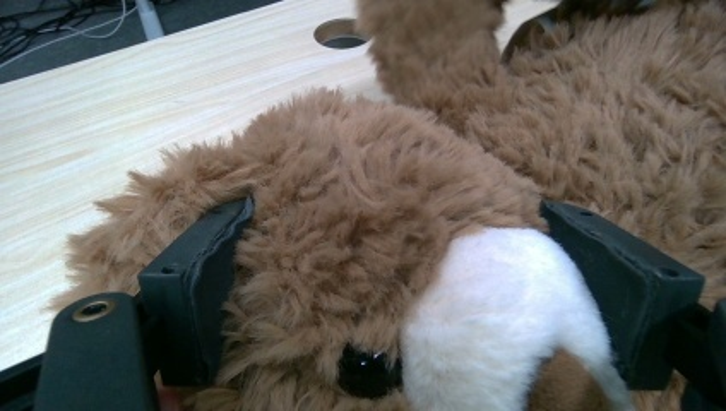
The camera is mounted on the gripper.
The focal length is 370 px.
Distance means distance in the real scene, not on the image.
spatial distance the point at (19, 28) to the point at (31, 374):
211 cm
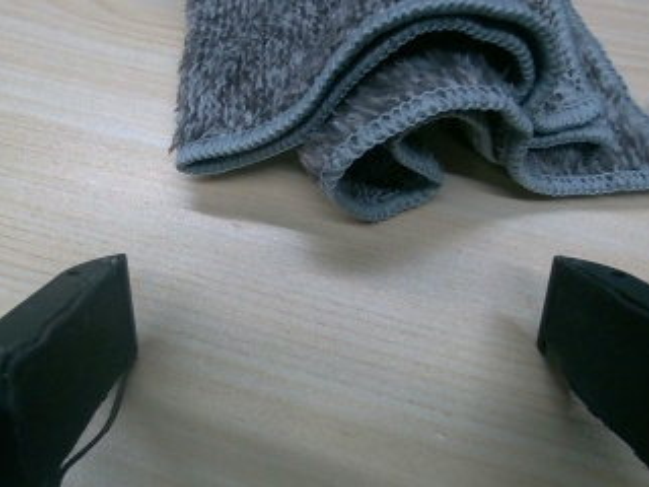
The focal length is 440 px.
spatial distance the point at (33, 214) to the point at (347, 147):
9 cm
